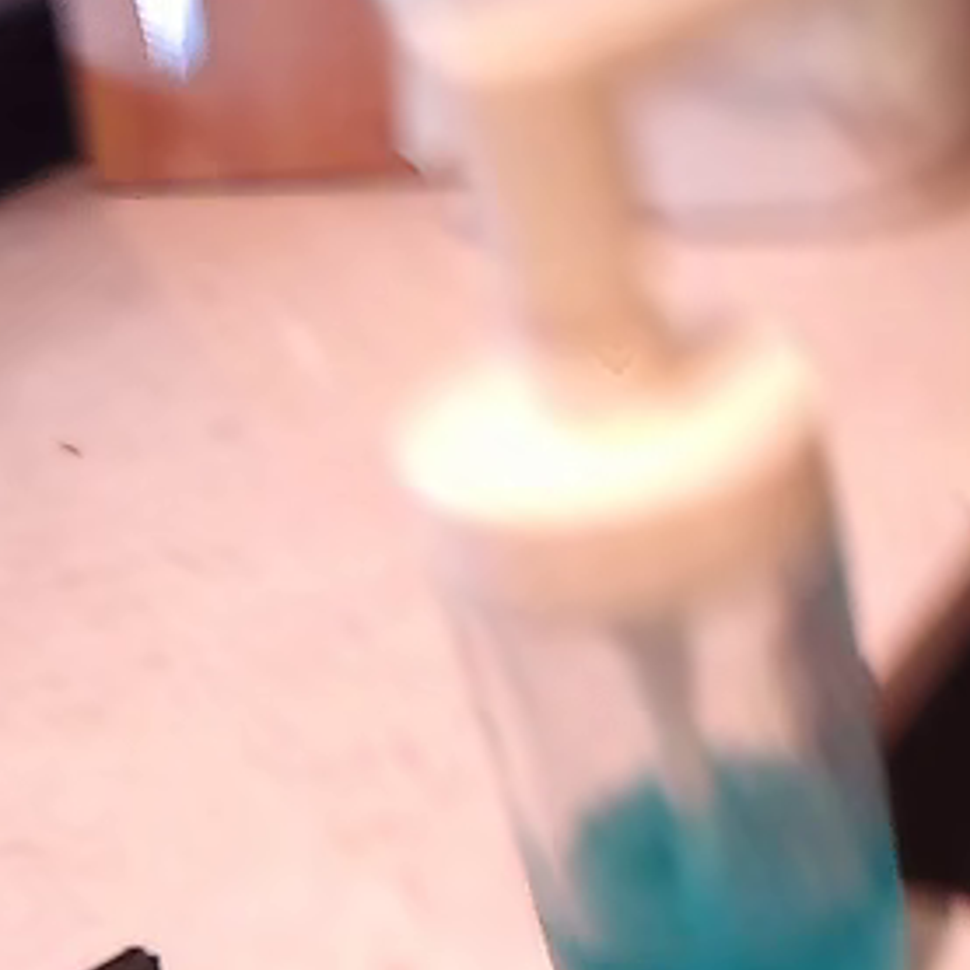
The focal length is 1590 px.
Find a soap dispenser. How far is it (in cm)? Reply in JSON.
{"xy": [618, 481], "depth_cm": 19.9}
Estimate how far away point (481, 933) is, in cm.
31.1
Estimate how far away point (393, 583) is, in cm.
43.6
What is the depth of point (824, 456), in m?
0.223
